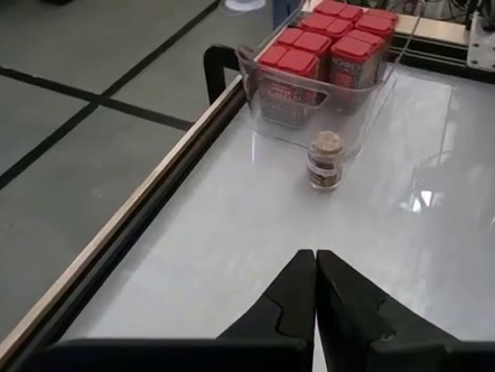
Lining my fingers up with the tan-lidded jar @ x=325, y=155 takes a sideways move of 3.1 centimeters to the right.
The distance between the lens and the tan-lidded jar @ x=325, y=155 is 38.2 centimeters.
